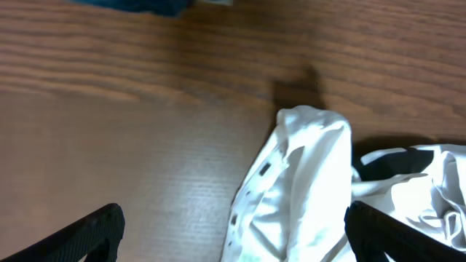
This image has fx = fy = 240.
how much left or right till im lined up with the cloth near x=303, y=183
In millimetres, please.
Answer:
57 millimeters to the right.
find the forward offset of the cloth near x=303, y=183 from the fingertips along the gripper's pointing direction
In millimetres, please.
Answer:
85 millimeters.
